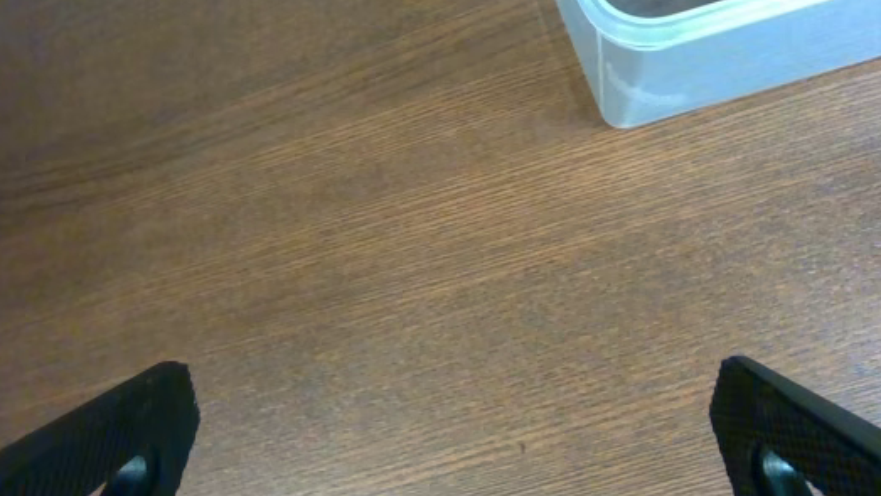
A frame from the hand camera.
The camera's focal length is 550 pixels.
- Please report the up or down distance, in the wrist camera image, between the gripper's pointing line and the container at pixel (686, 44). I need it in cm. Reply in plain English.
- The container is 4 centimeters up.
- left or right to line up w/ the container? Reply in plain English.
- That's right.
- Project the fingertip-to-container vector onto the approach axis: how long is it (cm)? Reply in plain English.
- Close to 9 centimeters.
